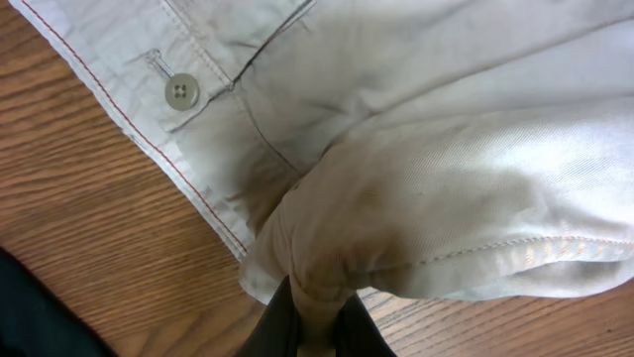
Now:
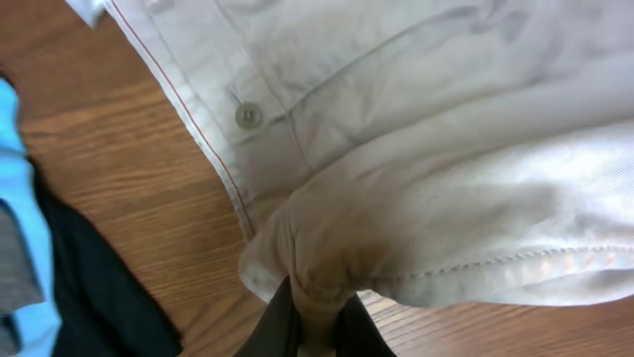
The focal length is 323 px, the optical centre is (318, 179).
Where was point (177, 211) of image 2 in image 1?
[104, 219]
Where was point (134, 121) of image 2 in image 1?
[29, 106]
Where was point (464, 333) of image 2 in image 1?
[473, 341]
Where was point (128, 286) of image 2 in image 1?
[51, 315]
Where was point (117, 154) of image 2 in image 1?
[14, 151]
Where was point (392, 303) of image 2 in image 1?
[384, 312]
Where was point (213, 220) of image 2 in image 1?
[150, 227]
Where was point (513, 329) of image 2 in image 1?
[533, 332]
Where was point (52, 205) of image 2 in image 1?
out of view
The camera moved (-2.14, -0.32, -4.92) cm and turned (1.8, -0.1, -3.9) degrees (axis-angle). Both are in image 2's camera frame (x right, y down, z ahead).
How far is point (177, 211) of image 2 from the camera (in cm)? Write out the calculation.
Same point in image 1: (104, 219)
Lens distortion: small
With the camera's turn undone = (104, 219) rotated by (-1.8, 0.1, 3.9) degrees = (101, 215)
Shift in x = 101 - 177 = -76 px
Pixels from centre = 101 - 318 = -217 px
Depth = (focal length * move right - pixels from centre * move ahead) / shift = (323 * (-2.14) - (-217) * (-4.92)) / (-76) = (-691.22 - 1067.64) / (-76) = -1758.86 / (-76) = 23.1 cm
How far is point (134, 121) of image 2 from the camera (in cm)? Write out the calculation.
Same point in image 1: (29, 106)
Lens distortion: small
With the camera's turn undone = (29, 106) rotated by (-1.8, 0.1, 3.9) degrees = (37, 97)
Shift in x = 37 - 134 = -97 px
Pixels from centre = 37 - 318 = -281 px
Depth = (focal length * move right - pixels from centre * move ahead) / shift = (323 * (-2.14) - (-281) * (-4.92)) / (-97) = (-691.22 - 1382.52) / (-97) = -2073.74 / (-97) = 21.4 cm
